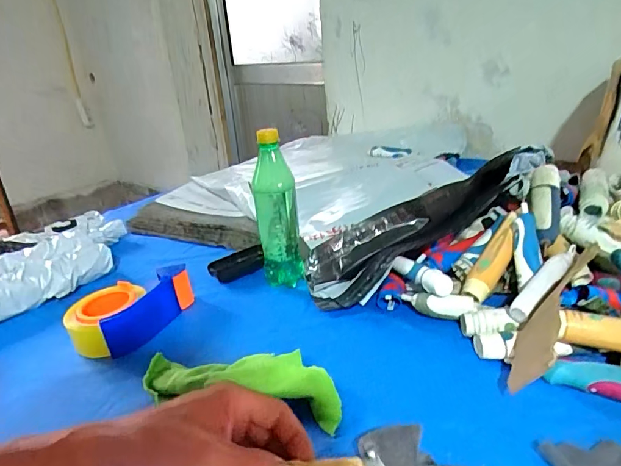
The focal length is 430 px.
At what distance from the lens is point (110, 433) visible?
290mm

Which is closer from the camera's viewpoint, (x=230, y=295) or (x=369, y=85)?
(x=230, y=295)

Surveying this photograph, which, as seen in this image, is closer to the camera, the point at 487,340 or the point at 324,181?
the point at 487,340

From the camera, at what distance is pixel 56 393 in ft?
1.640

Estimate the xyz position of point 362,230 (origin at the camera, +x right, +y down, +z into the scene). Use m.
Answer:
(0.077, -0.004, 0.636)

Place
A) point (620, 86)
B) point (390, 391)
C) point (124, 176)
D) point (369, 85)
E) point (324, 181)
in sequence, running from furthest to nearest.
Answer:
point (124, 176) → point (369, 85) → point (324, 181) → point (620, 86) → point (390, 391)

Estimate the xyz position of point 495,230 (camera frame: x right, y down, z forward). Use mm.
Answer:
(258, -4, 599)

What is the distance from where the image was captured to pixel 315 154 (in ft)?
4.255

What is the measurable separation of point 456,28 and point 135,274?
3.315 feet

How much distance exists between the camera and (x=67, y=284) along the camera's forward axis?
669 mm

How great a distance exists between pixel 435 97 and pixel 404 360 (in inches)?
39.26

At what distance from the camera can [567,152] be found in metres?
1.012

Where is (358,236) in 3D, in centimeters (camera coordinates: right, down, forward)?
(7.1, 0.5, 63.7)

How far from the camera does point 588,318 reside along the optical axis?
0.444m

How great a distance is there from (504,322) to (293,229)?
320mm

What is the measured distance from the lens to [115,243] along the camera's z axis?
2.694 feet

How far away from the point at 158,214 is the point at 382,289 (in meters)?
0.565

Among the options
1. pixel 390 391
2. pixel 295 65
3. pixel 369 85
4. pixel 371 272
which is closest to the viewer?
pixel 390 391

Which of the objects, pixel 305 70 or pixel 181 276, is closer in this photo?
pixel 181 276

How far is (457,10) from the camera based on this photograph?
1103 millimetres

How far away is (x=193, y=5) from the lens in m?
1.680

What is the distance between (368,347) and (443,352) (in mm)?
88

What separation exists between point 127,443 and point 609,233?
0.565 m
